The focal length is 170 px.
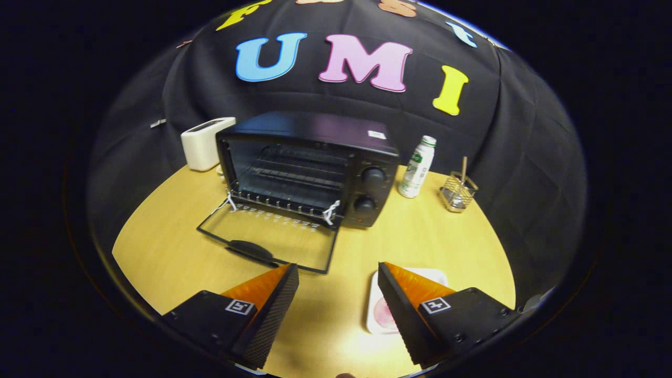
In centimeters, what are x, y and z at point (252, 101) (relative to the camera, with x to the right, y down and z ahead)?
(-39.5, -48.6, 58.7)

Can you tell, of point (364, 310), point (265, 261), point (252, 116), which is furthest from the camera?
point (252, 116)

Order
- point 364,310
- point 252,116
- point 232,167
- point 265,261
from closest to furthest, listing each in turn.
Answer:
1. point 364,310
2. point 265,261
3. point 232,167
4. point 252,116

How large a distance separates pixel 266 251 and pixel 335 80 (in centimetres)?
71.7

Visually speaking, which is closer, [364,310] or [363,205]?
[364,310]

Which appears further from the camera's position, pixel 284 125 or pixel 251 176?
pixel 251 176

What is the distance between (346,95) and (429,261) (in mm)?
716

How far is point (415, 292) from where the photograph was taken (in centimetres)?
8.4

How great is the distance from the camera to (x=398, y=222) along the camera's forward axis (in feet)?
1.263

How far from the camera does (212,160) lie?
0.447 metres

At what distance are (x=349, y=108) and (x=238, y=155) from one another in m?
0.527

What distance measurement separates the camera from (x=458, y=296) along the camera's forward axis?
0.060 metres

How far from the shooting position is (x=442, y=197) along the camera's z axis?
0.489 m

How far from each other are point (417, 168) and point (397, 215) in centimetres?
15.6

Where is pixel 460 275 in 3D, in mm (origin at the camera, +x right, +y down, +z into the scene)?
(256, 196, 261)

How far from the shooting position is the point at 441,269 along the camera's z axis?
0.278m

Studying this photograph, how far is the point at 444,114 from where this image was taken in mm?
626

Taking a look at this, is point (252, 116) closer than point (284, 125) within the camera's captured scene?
No

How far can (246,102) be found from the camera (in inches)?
22.95

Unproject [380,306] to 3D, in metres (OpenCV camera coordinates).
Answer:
(0.063, 0.200, 0.213)

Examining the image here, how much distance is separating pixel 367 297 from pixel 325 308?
6.9cm

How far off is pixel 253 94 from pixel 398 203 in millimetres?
777

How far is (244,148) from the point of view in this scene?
323mm
